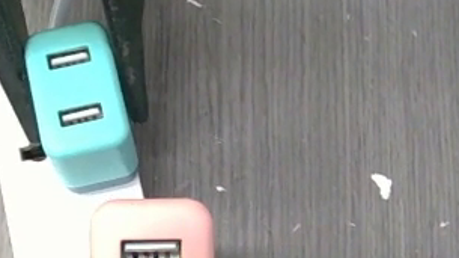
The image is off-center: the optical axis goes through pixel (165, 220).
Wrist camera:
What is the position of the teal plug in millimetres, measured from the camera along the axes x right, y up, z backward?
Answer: -27, 41, -188
